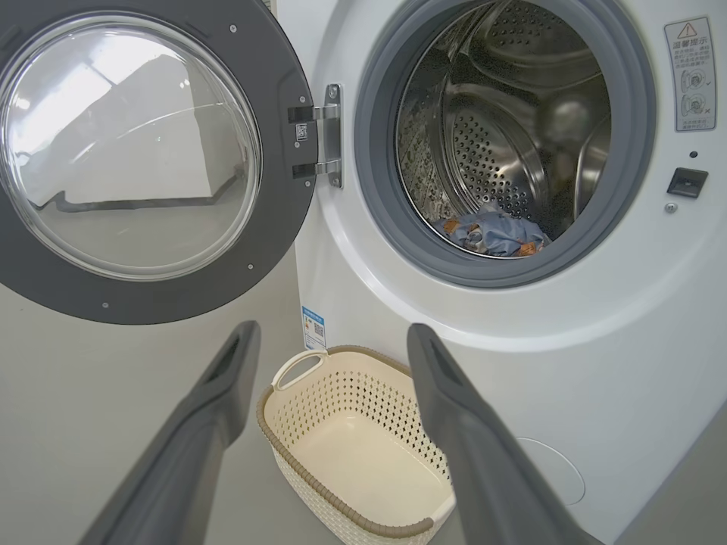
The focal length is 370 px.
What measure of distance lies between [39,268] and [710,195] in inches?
25.23

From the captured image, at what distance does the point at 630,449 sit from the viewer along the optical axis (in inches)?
15.47

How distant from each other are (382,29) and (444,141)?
0.335 meters

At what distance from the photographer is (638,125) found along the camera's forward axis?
309 millimetres

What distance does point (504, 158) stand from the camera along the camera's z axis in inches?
27.13

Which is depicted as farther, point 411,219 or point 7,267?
point 411,219

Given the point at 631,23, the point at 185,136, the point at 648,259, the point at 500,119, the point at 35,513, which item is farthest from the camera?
the point at 500,119

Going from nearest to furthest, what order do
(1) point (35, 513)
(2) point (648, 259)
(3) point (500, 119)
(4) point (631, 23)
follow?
(4) point (631, 23) → (2) point (648, 259) → (1) point (35, 513) → (3) point (500, 119)

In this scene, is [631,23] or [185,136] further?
[185,136]

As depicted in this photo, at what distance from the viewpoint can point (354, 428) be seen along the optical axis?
614mm

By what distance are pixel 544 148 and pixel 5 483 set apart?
101.8 cm

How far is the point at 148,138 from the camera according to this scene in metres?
0.373

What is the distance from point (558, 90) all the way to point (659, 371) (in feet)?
1.514

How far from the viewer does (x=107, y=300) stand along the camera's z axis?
430mm

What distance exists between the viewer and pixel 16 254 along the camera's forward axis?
1.185 feet

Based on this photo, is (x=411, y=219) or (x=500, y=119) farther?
(x=500, y=119)

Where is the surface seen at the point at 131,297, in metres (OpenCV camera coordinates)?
(-0.298, 0.032, 0.444)

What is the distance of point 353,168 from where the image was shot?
51.2 cm

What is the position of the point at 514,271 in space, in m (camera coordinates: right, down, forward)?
(0.164, -0.001, 0.425)

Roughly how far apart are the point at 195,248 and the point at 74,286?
5.82 inches

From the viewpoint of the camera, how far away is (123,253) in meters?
0.411

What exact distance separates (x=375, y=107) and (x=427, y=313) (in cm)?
27.9

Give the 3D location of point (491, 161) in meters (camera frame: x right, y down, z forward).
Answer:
(0.231, -0.201, 0.697)
